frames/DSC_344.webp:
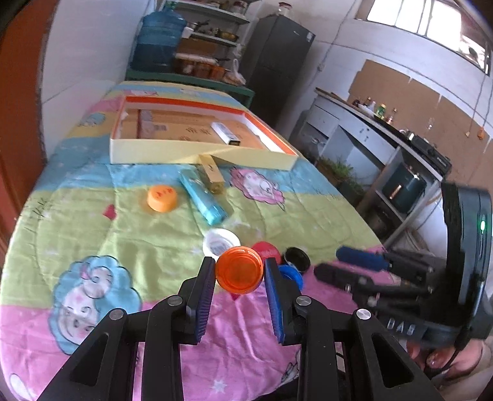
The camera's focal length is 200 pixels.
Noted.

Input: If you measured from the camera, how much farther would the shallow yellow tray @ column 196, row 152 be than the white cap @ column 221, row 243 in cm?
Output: ~7.8 centimetres
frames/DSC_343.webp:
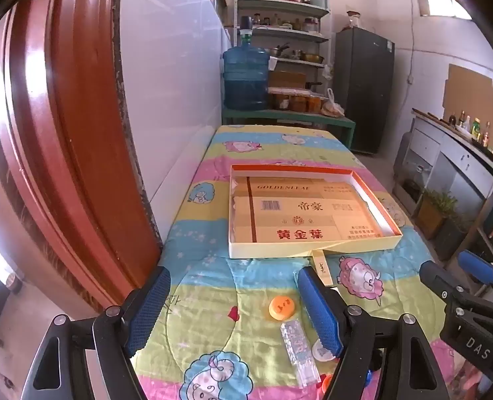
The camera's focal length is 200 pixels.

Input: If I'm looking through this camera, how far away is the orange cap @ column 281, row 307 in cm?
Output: ~21.0 centimetres
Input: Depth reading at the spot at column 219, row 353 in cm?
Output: ~17.1 centimetres
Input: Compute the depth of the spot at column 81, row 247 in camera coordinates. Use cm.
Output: ~16.8 centimetres
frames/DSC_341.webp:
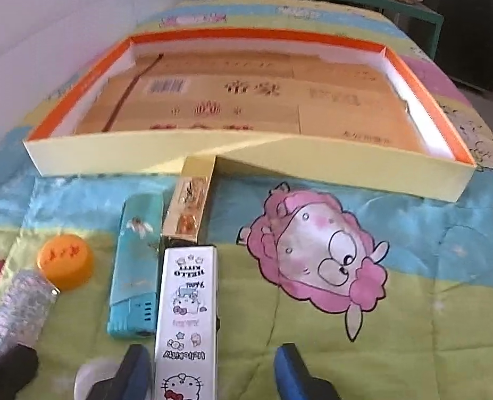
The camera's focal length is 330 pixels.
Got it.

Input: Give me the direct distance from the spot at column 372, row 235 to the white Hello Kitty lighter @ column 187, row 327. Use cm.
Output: ~10.9 centimetres
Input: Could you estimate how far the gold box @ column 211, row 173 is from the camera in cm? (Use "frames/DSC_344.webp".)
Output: ~23.0 centimetres
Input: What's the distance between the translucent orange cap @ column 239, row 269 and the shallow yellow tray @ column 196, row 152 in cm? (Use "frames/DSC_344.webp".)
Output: ~18.2 centimetres
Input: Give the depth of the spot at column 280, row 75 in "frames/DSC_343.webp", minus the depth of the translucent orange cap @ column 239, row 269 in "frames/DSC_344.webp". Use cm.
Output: 96.1 centimetres
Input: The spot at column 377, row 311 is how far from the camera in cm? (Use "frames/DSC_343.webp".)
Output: ~20.3 centimetres
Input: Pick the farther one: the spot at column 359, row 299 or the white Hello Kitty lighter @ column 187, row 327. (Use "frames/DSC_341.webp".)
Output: The spot at column 359, row 299
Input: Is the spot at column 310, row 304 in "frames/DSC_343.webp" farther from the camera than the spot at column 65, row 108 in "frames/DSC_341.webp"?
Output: No
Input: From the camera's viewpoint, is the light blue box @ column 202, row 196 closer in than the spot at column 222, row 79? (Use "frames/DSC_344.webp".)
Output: Yes
